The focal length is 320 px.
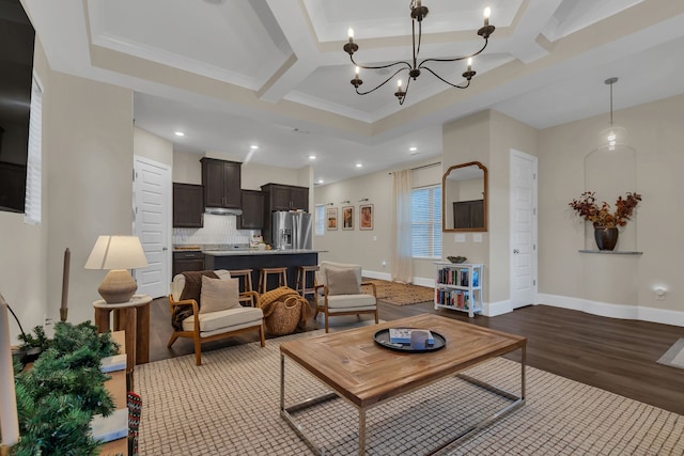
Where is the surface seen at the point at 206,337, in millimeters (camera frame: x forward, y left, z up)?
(2996, 1282, -1044)

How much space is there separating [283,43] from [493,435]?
378 cm

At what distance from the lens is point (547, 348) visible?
10.9ft

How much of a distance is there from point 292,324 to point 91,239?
7.83 ft

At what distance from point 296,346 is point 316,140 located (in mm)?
4636

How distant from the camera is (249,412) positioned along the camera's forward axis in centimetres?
216

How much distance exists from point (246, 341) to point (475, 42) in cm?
392

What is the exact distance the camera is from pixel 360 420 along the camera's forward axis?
4.82 ft

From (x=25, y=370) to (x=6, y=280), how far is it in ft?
3.39

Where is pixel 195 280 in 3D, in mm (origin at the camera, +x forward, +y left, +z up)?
(3371, 1568, -559)

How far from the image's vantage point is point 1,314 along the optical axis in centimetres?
45

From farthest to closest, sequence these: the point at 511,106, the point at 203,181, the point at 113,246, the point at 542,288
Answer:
the point at 203,181 → the point at 542,288 → the point at 511,106 → the point at 113,246

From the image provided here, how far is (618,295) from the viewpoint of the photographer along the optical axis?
4.52m

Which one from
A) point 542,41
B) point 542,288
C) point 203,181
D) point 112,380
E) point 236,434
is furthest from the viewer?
point 203,181

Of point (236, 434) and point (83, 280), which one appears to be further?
point (83, 280)

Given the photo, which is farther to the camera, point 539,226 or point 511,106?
point 539,226

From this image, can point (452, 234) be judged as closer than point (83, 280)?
No

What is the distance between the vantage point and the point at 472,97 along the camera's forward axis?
3975 millimetres

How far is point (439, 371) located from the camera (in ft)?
5.82

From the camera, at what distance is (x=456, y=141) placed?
198 inches

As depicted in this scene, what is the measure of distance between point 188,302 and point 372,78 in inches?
131

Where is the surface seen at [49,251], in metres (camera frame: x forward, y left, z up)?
(3.17, 2.93, -0.24)

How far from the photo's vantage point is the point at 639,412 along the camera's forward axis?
2.13 metres
